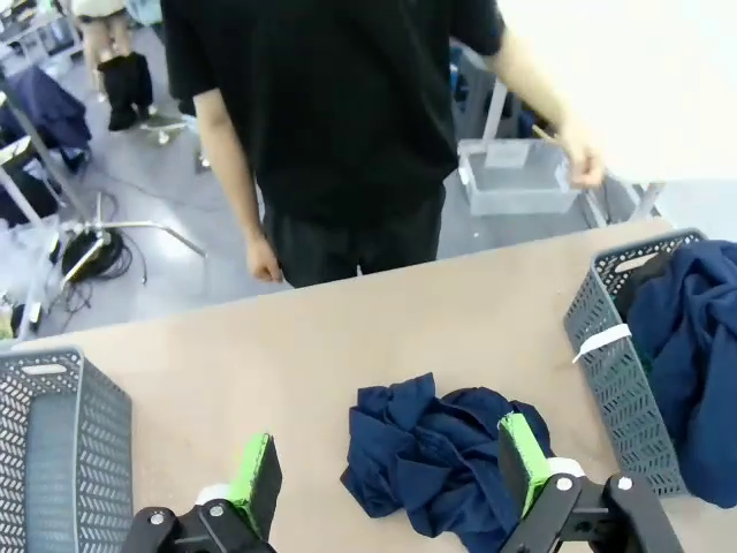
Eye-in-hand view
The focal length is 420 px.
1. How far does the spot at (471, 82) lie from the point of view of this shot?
1.85 m.
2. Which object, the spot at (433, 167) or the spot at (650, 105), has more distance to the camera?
The spot at (650, 105).
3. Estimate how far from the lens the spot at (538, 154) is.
1.88 m.
